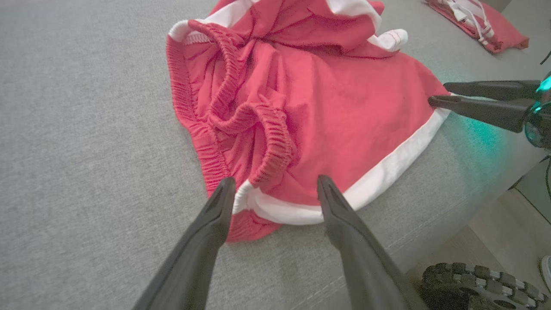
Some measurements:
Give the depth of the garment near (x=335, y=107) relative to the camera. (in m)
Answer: 0.182 m
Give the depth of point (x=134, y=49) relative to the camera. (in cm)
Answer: 20.2 cm
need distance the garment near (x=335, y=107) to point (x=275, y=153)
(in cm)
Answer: 9.8 cm
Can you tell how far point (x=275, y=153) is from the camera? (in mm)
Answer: 111 mm
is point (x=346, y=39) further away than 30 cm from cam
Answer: no
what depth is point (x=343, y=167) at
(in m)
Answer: 0.164 m
